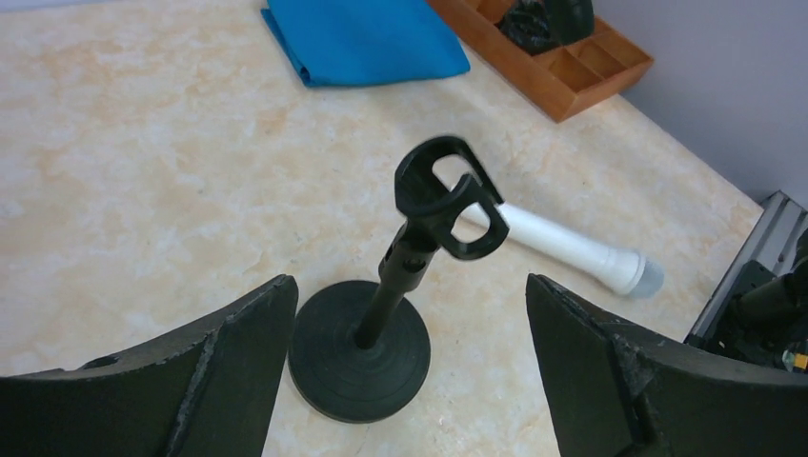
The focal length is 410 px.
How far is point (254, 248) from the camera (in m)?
0.356
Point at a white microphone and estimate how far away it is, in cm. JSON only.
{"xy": [621, 267], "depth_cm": 42.3}
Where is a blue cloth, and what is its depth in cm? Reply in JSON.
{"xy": [354, 42], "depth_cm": 52.8}
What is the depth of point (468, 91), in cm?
57.2
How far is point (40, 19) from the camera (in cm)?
43.6
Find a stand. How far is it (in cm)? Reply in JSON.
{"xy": [360, 340], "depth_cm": 30.4}
